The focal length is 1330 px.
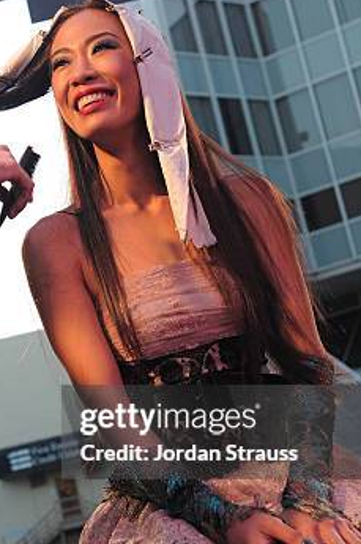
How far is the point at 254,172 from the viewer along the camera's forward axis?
2576 millimetres

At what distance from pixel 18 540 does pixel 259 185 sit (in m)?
36.2

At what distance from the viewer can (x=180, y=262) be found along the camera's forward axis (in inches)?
93.6

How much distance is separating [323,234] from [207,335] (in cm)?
2542

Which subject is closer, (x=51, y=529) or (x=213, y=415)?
(x=213, y=415)

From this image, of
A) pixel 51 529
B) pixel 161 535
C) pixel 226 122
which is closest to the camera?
pixel 161 535

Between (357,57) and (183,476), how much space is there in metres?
25.9

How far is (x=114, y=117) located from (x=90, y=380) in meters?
0.50

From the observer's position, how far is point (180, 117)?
7.89 feet

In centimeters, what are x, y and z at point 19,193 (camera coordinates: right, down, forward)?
(-24, -12, 202)

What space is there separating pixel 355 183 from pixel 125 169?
25.1 meters

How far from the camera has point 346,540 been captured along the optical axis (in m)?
2.00

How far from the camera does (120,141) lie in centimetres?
246

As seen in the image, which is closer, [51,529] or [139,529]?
[139,529]

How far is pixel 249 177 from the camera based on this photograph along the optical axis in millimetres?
2545

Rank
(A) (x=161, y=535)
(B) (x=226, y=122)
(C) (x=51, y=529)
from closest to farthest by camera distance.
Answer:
(A) (x=161, y=535)
(B) (x=226, y=122)
(C) (x=51, y=529)

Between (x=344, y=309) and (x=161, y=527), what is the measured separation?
91.2 ft

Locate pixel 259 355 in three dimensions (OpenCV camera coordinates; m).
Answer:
(0.14, 0.14, 2.30)

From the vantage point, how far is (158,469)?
84.1 inches

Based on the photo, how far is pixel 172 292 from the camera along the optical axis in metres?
2.33

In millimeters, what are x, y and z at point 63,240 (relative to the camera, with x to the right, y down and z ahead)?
(-209, -56, 2375)

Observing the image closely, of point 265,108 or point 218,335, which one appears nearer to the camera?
point 218,335

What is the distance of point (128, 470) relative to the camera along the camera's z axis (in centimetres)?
215
